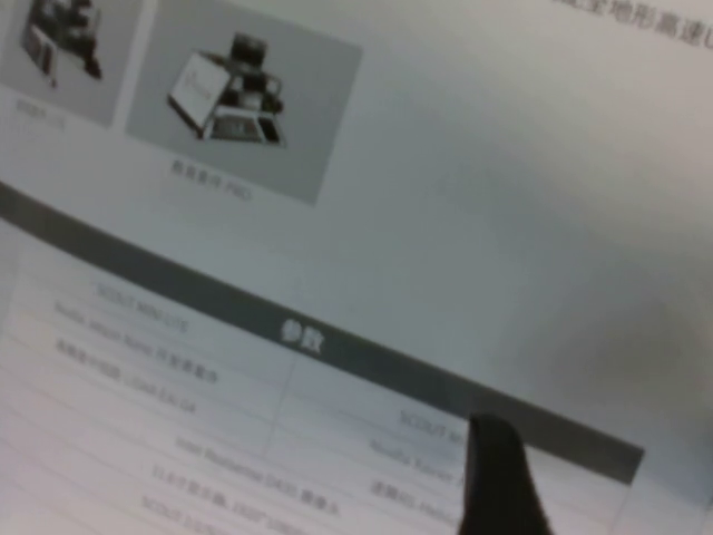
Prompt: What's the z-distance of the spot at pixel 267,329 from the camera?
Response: The depth is 5.9 inches.

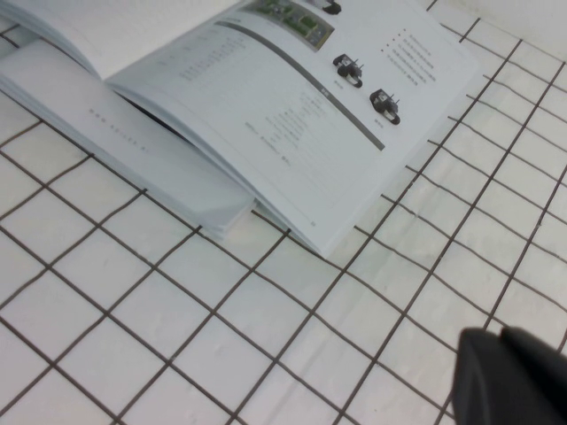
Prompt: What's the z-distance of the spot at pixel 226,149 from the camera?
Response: The depth is 14.9 inches.

